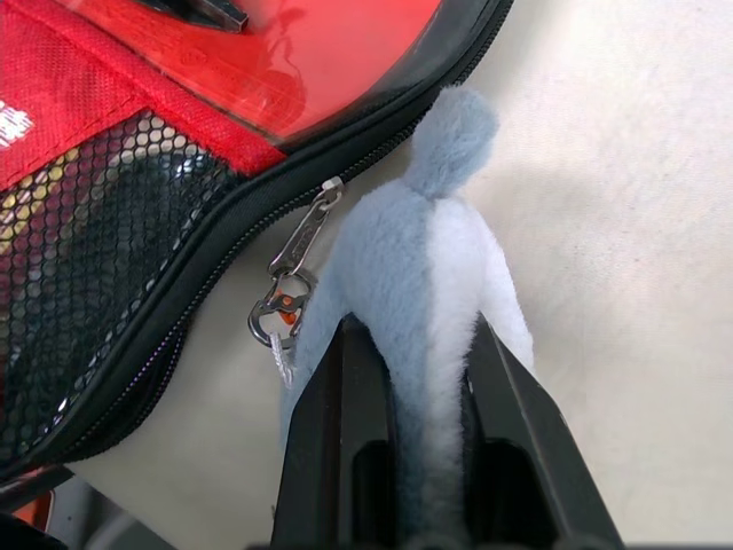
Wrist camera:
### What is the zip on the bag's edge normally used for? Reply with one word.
Closing

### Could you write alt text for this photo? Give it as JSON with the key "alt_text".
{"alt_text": "A black gripper holding a fluffy grey-blue and white plush beside a red and black zipped bag on a pale surface."}

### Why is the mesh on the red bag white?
The mesh on the red bag is actually black, not white.

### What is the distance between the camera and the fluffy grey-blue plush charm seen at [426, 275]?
6.9cm

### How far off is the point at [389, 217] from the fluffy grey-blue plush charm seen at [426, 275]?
1.4cm

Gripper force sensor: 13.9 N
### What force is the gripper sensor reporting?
The gripper force sensor reports 13.9 N.

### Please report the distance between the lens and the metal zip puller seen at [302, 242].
11.8cm

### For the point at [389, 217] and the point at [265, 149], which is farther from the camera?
the point at [265, 149]

